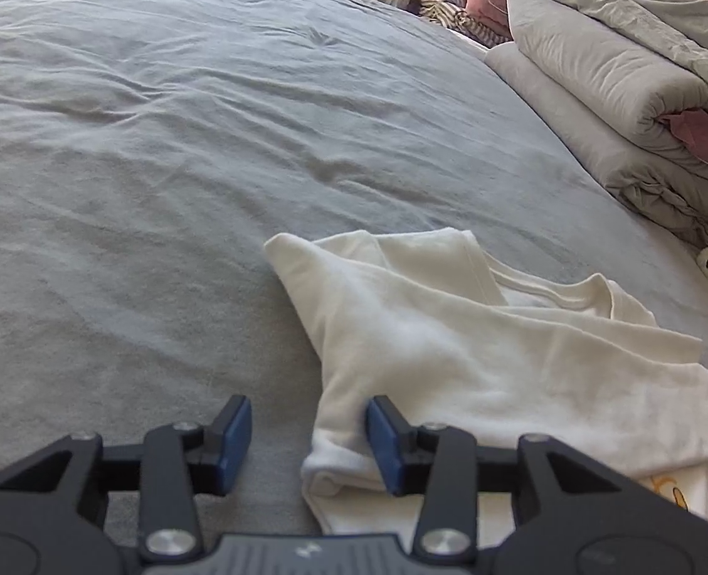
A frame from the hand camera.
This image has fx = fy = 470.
(1) If I drew a straight line from the spot at x=275, y=295 to the spot at x=662, y=98, how long would it be, in centimetres?
Solution: The distance is about 66.0 centimetres.
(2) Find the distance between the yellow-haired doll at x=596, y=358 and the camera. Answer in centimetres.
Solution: The camera can't see the yellow-haired doll from here.
(3) So is the grey bedsheet at x=63, y=155 further from the camera than 49 centimetres, would you say? True or false?
Solution: false
